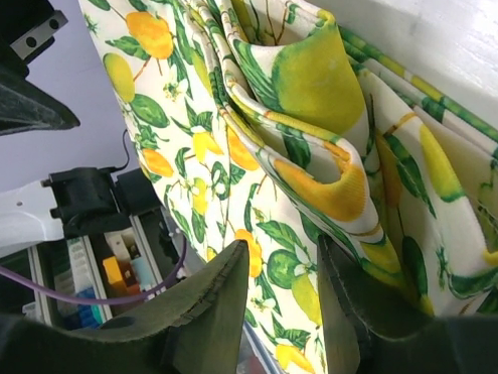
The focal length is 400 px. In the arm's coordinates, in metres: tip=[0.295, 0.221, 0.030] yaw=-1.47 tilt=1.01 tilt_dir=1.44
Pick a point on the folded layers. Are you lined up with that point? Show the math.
Folded layers: at (307, 122)
Going straight down, the gripper lands at: (308, 235)
Gap right in the image: about 0.018 m
Gap up in the image: about 0.061 m
Image right, in the arm's axes = (cos(yaw), sin(yaw)) = (cos(-1.47), sin(-1.47)) = (0.101, -0.995)
Image up, in the arm's axes = (-sin(yaw), cos(yaw)) = (0.995, 0.101)
Move = gap right * image right + gap up * image up = 0.018 * (0.101, -0.995) + 0.061 * (0.995, 0.101) = (0.063, -0.012) m
Target = tip + move = (0.295, 0.221) + (0.063, -0.012) = (0.358, 0.209) m
Length of the move = sqrt(0.063^2 + (-0.012)^2) = 0.064 m
Lined up (within 0.02 m)? 0.064 >= 0.02, so no
